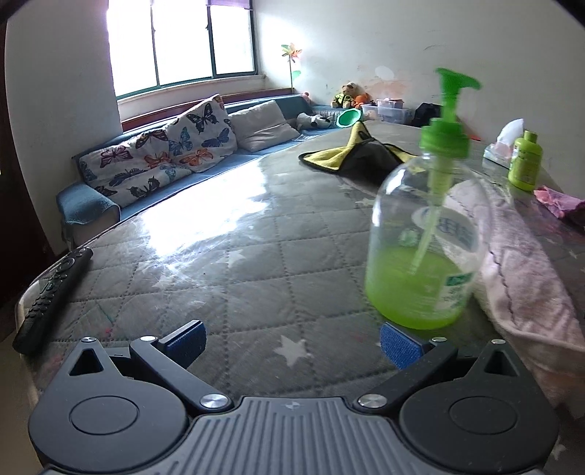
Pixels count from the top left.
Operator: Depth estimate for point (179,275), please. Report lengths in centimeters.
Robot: Somewhere near 24.4 centimeters.
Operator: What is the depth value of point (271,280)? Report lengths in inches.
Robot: Around 9.1 inches.
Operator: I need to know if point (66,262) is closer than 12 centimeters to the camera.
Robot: No
